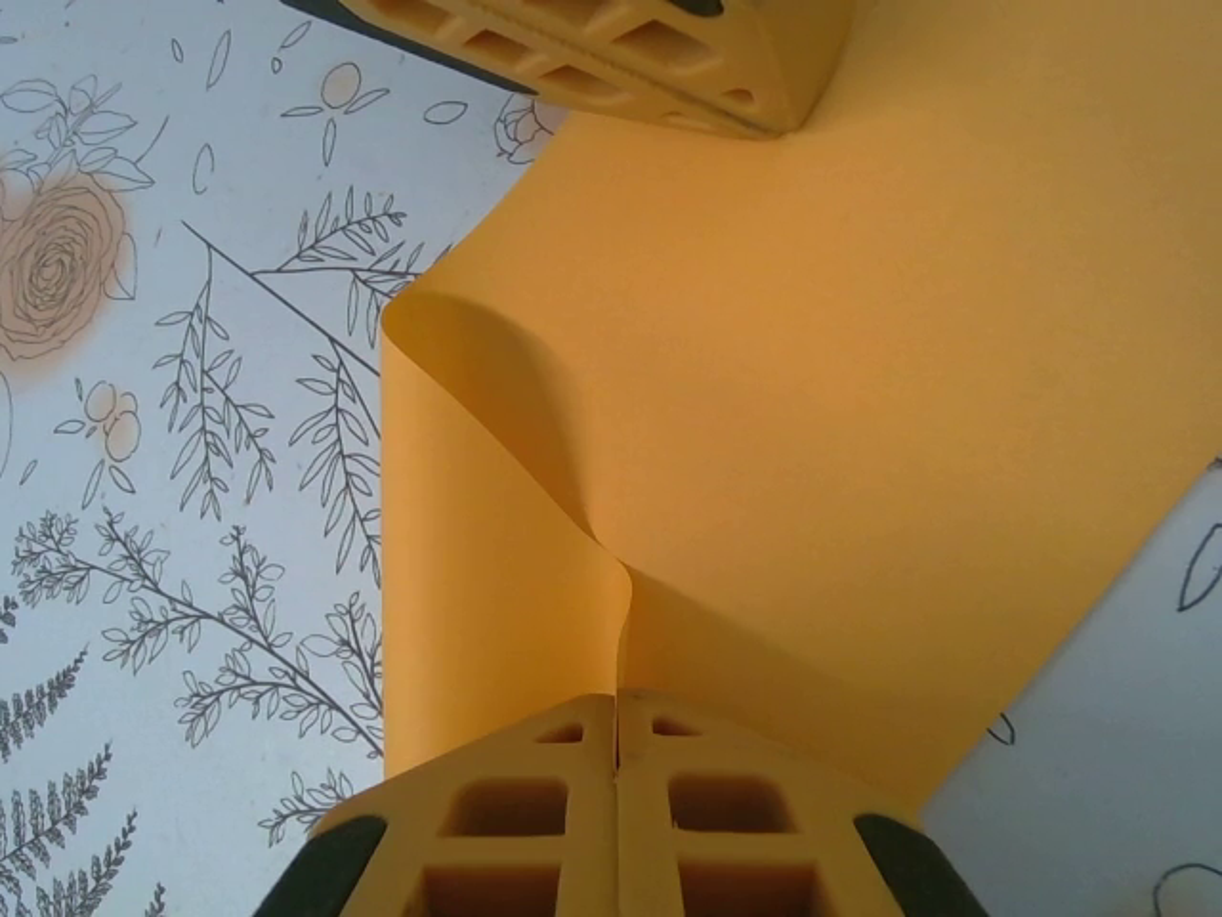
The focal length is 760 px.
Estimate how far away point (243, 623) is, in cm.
12.3
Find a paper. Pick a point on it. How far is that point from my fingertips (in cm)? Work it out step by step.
Where the fingertips would meet: pixel (617, 731), depth ≈ 9.4 cm
Paper: pixel (884, 383), depth ≈ 9.3 cm
Ahead = object depth - fingertip depth = 9.3 - 9.4 = -0.1 cm
Right of the fingertips ≈ 3.3 cm
Down from the fingertips ≈ -4.3 cm
Straight-line distance = √(ahead² + right² + down²) = √((-0.1)² + 3.3² + (-4.3)²) = 5.4 cm
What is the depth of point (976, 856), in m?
0.08
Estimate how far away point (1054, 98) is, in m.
0.09
